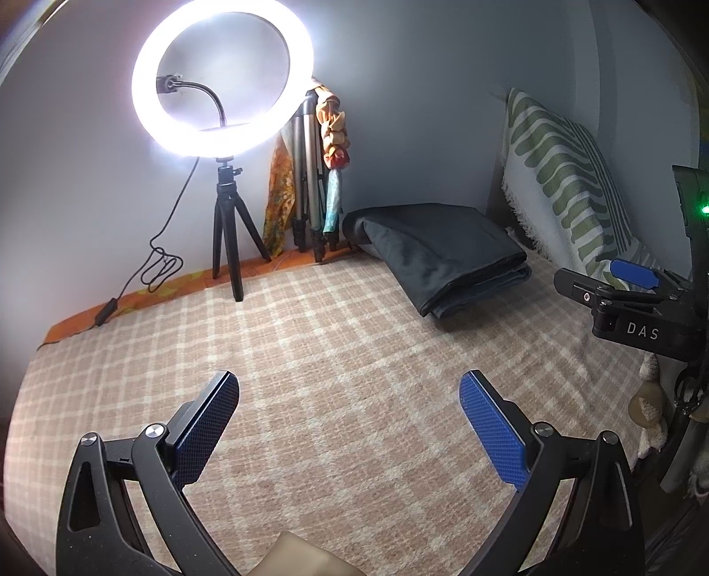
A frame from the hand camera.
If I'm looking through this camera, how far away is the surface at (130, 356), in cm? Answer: Somewhere near 30.7 centimetres.
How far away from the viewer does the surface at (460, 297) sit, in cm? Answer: Around 33.0 centimetres.
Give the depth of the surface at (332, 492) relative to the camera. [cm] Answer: It's roughly 18.7 centimetres from the lens.
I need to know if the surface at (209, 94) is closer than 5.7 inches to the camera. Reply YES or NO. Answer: NO
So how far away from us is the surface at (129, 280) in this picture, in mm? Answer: Roughly 367 millimetres.
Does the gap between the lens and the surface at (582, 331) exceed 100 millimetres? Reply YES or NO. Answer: YES
